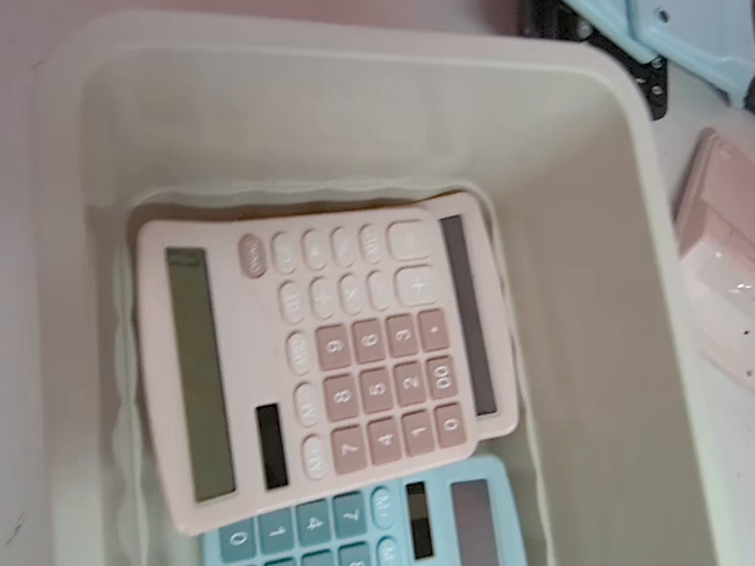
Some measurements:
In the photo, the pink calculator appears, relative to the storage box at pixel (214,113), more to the right.
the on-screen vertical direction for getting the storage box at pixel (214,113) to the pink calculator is down
